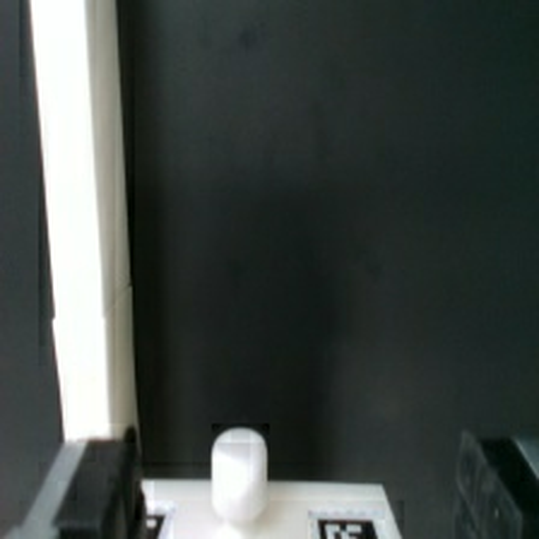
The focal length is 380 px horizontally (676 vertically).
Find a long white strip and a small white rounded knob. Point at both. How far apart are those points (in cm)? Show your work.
Long white strip: at (85, 217), depth ≈ 15.1 cm
Small white rounded knob: at (237, 472), depth ≈ 12.2 cm
Gap in the image plane ≈ 7.9 cm
Depth gap = 15.1 − 12.2 = 2.9 cm
Total distance = √(gap in the image plane² + depth gap²) = √(7.9² + 2.9²) = 8.4 cm
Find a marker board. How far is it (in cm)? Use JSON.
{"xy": [265, 516], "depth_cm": 13.6}
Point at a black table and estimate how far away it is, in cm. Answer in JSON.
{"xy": [338, 217], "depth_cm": 18.1}
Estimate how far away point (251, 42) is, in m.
0.171
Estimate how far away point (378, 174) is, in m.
0.179
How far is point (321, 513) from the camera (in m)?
0.140
